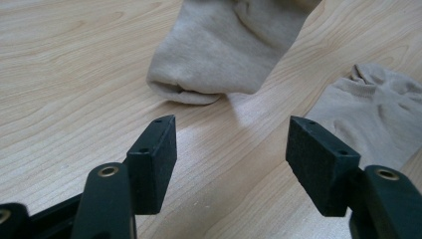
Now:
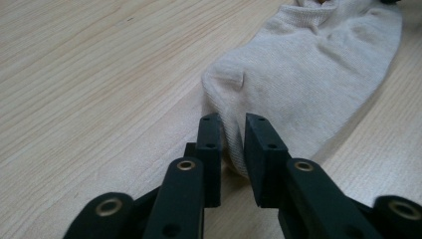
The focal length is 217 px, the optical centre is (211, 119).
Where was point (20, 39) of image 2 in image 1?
[123, 55]
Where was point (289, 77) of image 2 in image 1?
[360, 129]
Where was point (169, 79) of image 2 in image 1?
[258, 113]
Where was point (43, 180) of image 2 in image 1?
hidden
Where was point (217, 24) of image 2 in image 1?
[289, 74]
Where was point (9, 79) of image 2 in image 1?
[118, 89]
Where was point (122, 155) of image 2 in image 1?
[230, 173]
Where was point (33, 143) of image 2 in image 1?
hidden
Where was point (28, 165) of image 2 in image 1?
hidden
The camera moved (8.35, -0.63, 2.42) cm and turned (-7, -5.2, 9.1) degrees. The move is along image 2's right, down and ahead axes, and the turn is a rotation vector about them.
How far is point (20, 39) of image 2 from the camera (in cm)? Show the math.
Match in image 1: (123, 55)
Lens distortion: small
With the camera's turn undone = (123, 55) rotated by (7, 5.2, -9.1) degrees = (131, 41)
Shift in x = 131 - 20 = 111 px
Pixels from centre = 131 - 211 = -80 px
Depth = (focal length * move right - pixels from centre * move ahead) / shift = (217 * 8.35 - (-80) * 2.42) / 111 = (1811.95 - (-193.6)) / 111 = 2005.55 / 111 = 18.1 cm
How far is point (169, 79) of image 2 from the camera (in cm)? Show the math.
Match in image 1: (258, 113)
Lens distortion: small
With the camera's turn undone = (258, 113) rotated by (7, 5.2, -9.1) degrees = (276, 77)
Shift in x = 276 - 169 = 107 px
Pixels from centre = 276 - 211 = 65 px
Depth = (focal length * move right - pixels from centre * move ahead) / shift = (217 * 8.35 - 65 * 2.42) / 107 = (1811.95 - 157.3) / 107 = 1654.65 / 107 = 15.5 cm
